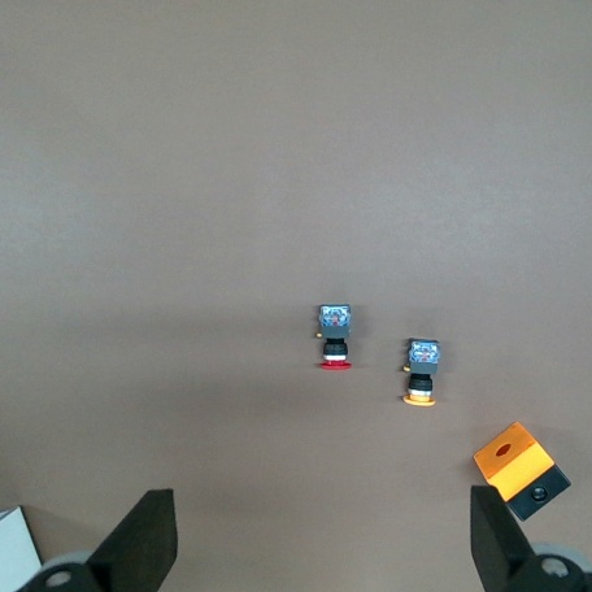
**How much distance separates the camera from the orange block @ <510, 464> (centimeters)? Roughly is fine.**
approximately 56 cm

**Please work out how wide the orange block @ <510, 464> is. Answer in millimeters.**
approximately 71 mm

